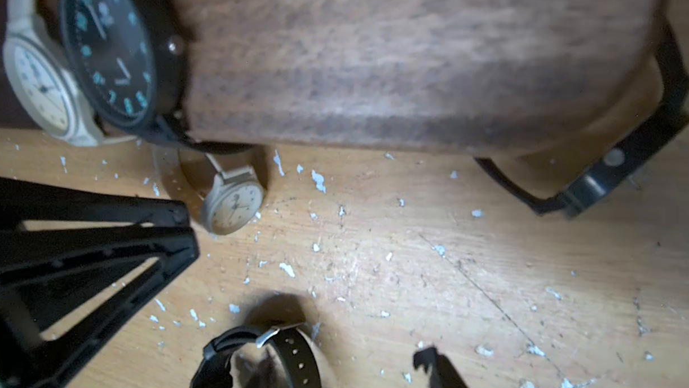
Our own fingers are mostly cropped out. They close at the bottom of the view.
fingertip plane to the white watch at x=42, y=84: 5.1 centimeters
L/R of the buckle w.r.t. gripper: Left
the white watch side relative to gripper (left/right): Left
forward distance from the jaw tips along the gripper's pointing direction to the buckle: 6.3 centimeters
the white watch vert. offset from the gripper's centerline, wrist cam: Up: 5.6 centimeters
